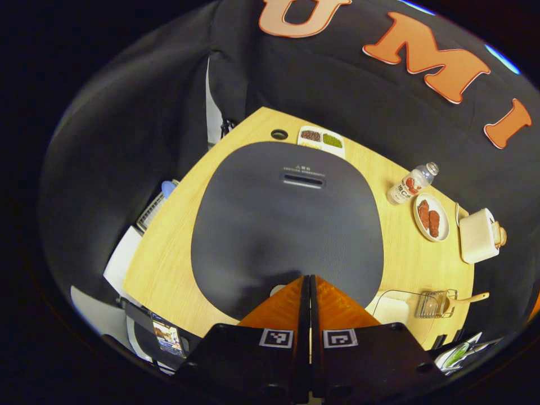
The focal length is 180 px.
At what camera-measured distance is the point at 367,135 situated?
57.5 cm

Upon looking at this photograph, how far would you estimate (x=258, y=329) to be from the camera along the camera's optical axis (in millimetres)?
63

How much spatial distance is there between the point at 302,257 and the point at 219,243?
0.268 feet

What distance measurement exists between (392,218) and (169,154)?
3.522 feet

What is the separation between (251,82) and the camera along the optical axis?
0.62m

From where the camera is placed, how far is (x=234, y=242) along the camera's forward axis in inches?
6.51

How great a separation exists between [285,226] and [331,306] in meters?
0.10

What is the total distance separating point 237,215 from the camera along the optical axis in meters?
0.18

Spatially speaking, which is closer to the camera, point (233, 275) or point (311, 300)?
point (311, 300)

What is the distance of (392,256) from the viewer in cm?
37.5

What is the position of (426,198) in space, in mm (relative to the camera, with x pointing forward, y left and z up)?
(479, -571, 21)

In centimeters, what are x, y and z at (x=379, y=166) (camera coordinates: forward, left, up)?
(54.5, -38.6, 15.1)

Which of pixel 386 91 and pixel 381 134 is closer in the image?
pixel 386 91

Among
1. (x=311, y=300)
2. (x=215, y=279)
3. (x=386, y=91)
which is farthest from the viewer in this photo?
(x=386, y=91)

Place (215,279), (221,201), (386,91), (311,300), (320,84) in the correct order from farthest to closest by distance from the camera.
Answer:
(320,84)
(386,91)
(221,201)
(215,279)
(311,300)

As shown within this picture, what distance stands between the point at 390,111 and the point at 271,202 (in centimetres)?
57.4

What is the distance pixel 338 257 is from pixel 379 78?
0.59 m

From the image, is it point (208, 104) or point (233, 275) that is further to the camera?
point (208, 104)

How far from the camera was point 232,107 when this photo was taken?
80.9 cm

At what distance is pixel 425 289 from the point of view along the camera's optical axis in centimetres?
31.6

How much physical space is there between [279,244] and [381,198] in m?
0.45

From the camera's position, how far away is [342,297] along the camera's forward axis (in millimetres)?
99

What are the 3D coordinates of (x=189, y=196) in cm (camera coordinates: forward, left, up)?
(39.8, 19.2, 1.7)
